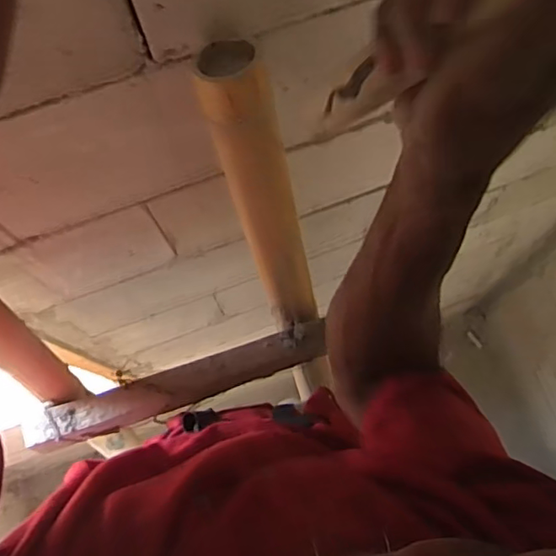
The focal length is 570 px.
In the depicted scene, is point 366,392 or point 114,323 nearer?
point 366,392

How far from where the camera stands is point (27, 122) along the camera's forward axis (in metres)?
0.479

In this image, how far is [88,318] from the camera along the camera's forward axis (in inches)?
37.74

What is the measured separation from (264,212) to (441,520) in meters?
0.352

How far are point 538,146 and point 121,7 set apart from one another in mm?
833

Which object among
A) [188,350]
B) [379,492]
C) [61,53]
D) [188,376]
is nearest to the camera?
[379,492]

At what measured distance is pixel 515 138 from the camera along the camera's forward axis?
0.777ft

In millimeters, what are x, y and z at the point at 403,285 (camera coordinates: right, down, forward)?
(74, 4, 331)

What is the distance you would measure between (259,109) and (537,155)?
75.3cm

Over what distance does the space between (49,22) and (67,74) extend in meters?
0.053

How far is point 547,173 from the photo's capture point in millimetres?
1242

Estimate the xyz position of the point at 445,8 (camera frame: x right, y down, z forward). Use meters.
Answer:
(0.063, -0.102, 0.212)

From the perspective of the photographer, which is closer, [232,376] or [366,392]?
[366,392]

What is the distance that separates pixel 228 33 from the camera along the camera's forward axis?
457 mm

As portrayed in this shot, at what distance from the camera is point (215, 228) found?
2.630 feet

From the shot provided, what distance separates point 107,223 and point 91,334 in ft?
1.291

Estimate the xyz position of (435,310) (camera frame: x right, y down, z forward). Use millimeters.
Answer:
(112, 23, 399)

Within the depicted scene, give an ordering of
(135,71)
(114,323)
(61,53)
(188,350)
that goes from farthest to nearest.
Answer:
(188,350) > (114,323) > (135,71) > (61,53)

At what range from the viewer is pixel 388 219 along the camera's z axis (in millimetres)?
313

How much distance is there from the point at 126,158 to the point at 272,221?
15.8 cm

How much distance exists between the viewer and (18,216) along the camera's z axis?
1.957ft

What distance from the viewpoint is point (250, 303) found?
3.976 ft

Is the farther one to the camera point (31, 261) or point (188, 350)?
point (188, 350)
